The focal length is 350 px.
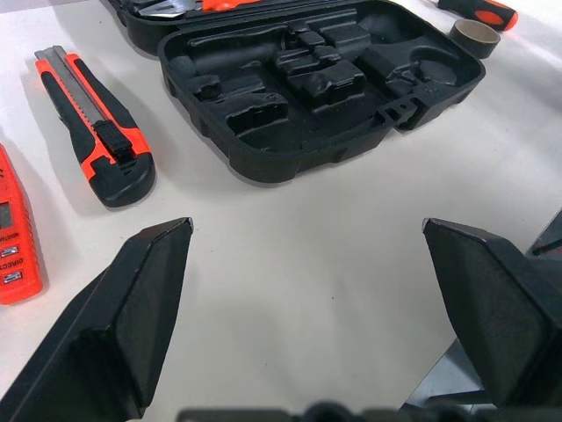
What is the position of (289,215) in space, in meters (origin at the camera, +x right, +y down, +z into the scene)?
(0.005, 0.002, 0.192)

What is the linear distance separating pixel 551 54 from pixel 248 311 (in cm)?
44.1

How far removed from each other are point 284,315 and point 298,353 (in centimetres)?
1.8

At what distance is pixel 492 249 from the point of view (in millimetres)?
74

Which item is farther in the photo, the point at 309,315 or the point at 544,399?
the point at 309,315

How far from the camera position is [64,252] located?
0.16m

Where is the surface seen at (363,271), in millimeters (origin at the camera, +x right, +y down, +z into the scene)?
(44, 31, 181)

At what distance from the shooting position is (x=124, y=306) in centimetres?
6.2

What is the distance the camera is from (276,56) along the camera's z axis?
25.1cm

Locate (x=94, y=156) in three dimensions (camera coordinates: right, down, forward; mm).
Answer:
(-97, -29, 181)

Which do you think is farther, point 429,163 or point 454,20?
point 454,20

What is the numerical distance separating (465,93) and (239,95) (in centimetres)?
18.6

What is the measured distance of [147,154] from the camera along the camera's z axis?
0.18 metres

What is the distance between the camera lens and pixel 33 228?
0.538 ft

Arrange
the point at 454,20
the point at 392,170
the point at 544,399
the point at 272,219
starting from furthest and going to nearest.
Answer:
1. the point at 454,20
2. the point at 392,170
3. the point at 272,219
4. the point at 544,399

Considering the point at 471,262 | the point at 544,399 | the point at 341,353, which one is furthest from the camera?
the point at 341,353

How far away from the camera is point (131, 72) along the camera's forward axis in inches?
9.25

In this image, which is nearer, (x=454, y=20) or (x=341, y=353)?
(x=341, y=353)

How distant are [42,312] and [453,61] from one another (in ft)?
1.09

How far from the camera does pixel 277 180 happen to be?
0.657 ft

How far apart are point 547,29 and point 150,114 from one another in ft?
1.57

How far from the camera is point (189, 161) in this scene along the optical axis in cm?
20.0

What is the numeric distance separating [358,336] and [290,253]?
0.05m
